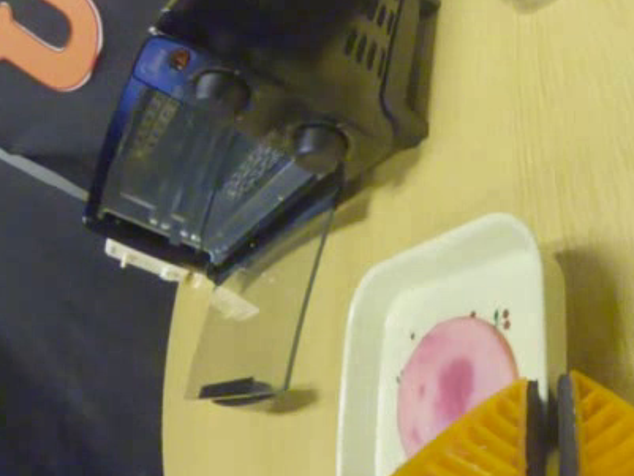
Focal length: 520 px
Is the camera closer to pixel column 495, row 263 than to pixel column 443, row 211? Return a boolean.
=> True
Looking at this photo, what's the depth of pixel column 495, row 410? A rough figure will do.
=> Roughly 125 mm.
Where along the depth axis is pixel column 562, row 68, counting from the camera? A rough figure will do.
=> Roughly 252 mm.
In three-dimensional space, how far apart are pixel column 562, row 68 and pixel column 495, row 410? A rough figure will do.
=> Roughly 228 mm.
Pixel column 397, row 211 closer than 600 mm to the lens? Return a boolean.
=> True
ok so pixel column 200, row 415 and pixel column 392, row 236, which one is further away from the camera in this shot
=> Pixel column 200, row 415.
